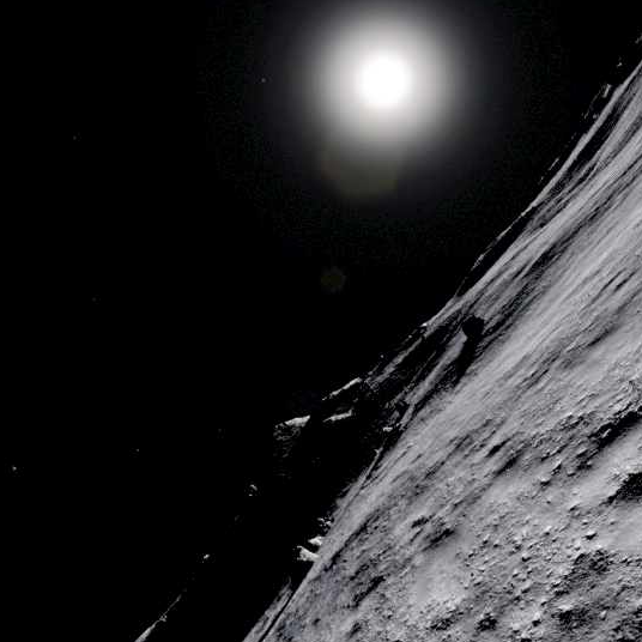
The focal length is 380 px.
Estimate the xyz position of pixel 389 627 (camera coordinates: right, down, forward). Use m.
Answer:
(1.01, 4.46, 5.42)

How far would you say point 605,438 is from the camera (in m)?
4.11

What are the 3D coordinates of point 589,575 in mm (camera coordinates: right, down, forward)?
(2092, 1982, 2905)

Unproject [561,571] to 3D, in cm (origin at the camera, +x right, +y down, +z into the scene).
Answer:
(206, 215, 320)

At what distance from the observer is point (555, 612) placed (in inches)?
116

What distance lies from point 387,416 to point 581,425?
37421mm

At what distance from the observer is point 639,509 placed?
2.96m

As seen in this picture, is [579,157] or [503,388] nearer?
[503,388]

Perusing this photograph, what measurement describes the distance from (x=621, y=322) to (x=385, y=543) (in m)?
6.98

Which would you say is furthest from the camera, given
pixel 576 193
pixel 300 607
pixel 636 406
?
pixel 576 193

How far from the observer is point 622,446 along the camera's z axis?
3755mm

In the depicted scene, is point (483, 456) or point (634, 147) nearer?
point (483, 456)

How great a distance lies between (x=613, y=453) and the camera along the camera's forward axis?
3.79 metres

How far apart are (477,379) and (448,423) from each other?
3.74 meters

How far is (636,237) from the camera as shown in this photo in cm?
969

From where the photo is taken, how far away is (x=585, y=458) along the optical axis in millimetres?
4184

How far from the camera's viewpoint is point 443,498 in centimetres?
763

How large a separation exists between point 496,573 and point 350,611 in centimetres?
498

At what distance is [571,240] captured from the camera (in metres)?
20.8

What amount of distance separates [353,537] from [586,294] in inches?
432

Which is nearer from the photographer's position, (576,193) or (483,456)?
(483,456)

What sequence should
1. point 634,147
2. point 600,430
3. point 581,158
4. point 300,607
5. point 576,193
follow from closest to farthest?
point 600,430 < point 300,607 < point 634,147 < point 576,193 < point 581,158

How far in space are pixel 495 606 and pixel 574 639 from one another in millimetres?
1167
